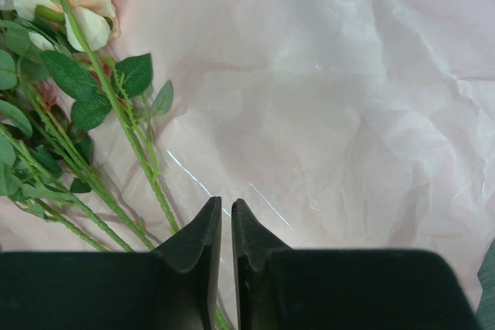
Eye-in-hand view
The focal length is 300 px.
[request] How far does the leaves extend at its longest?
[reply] It's 1.9 inches long.
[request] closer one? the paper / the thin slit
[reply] The paper is closer to the camera.
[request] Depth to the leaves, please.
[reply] About 9.2 inches from the camera.
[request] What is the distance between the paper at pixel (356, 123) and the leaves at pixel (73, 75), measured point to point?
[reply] Estimated: 8.6 inches.
